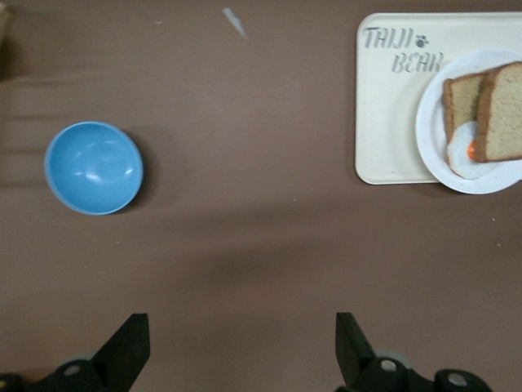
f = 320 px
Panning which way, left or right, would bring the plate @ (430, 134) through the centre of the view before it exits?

right

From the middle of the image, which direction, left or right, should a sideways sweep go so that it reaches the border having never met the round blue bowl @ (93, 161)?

right

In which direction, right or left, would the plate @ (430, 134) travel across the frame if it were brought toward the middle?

left

